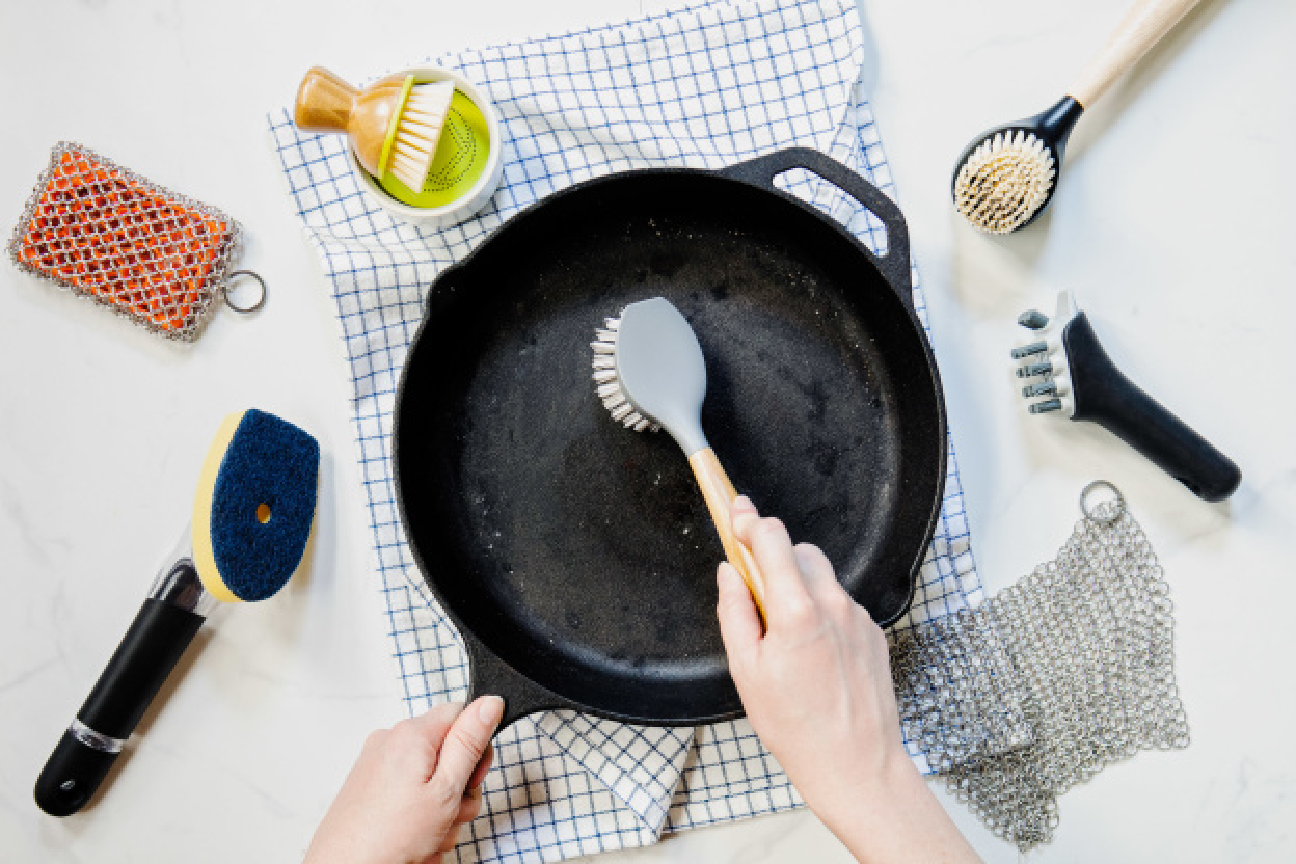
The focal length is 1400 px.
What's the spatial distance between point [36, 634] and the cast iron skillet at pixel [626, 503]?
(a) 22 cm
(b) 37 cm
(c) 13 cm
b
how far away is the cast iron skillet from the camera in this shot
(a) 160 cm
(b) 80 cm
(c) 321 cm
b
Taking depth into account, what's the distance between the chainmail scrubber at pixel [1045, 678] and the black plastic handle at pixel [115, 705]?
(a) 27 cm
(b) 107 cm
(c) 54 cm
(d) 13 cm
c
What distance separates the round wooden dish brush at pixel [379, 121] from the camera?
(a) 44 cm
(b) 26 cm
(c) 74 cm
c
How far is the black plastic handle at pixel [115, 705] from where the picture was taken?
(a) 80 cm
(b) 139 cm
a
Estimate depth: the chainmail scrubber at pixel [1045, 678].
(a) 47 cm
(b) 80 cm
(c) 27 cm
b
